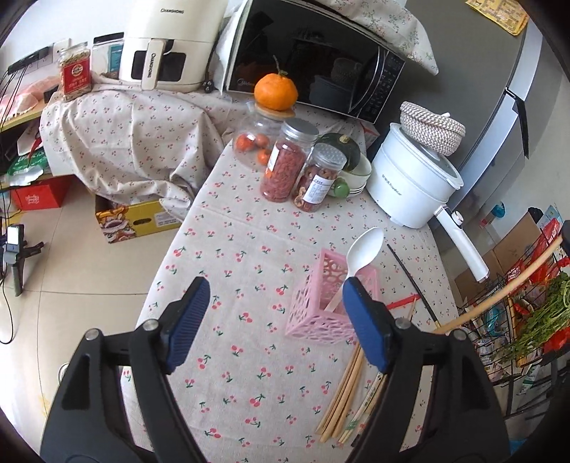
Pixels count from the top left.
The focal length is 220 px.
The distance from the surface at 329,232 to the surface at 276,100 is twenty-six centimetres.
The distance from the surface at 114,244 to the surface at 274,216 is fifty-three centimetres.
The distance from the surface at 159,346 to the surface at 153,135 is fifty centimetres.
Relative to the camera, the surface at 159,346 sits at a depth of six centimetres.
